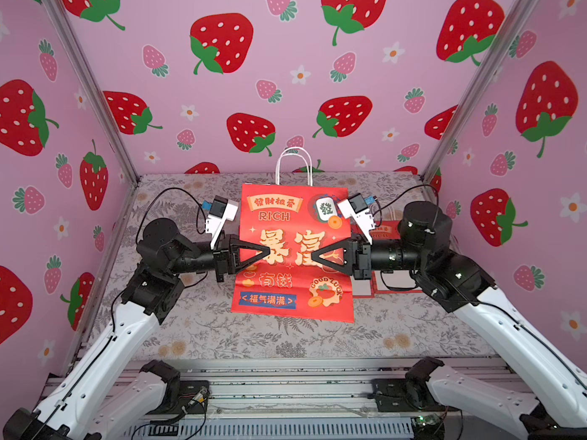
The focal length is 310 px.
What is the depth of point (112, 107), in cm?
103.2
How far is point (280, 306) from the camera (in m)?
0.530
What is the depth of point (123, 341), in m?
0.465
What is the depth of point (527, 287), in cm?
79.3
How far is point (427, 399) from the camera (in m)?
0.655
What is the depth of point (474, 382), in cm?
57.3
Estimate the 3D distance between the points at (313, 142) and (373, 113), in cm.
22.8
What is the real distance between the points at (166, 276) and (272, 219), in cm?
21.8
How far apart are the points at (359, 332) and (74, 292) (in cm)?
82.2
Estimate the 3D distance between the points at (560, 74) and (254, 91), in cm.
77.4
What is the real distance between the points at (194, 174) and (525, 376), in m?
1.111
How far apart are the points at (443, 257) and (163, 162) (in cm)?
102.7
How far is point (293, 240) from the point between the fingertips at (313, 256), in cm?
4.8
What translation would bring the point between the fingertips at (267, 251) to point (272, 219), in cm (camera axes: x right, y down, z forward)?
0.9, -6.2, -1.1
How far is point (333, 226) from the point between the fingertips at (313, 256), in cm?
6.8
